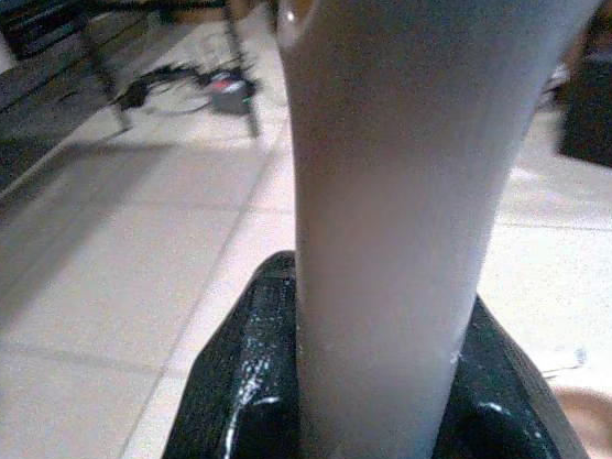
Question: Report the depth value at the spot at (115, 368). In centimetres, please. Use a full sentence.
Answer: The depth of the spot at (115, 368) is 88.4 centimetres.

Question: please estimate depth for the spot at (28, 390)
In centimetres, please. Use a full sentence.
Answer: From the viewpoint of this photo, the spot at (28, 390) is 87.1 centimetres away.

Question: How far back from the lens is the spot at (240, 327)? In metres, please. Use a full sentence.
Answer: The camera is separated from the spot at (240, 327) by 0.063 metres.

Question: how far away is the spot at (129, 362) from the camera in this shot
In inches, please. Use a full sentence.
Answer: The spot at (129, 362) lies at roughly 35.0 inches from the camera.

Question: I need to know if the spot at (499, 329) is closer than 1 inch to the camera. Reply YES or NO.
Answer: NO.

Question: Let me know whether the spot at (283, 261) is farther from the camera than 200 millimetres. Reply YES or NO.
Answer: NO.

